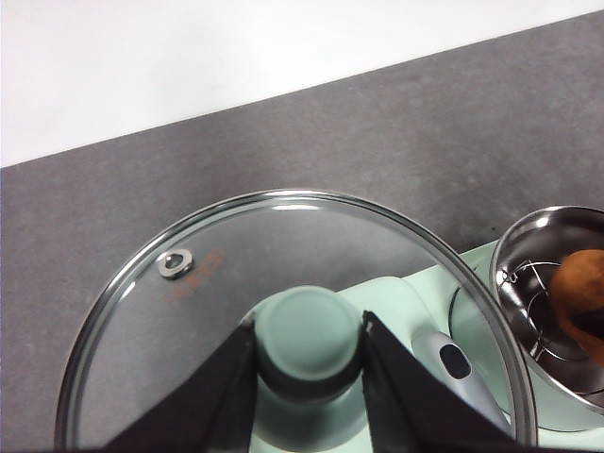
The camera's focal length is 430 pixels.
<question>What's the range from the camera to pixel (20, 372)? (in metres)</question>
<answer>roughly 0.390 metres</answer>
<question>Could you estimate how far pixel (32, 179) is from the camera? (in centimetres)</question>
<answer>roughly 49.5 centimetres</answer>
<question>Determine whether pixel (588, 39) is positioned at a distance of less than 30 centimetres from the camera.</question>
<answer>nope</answer>
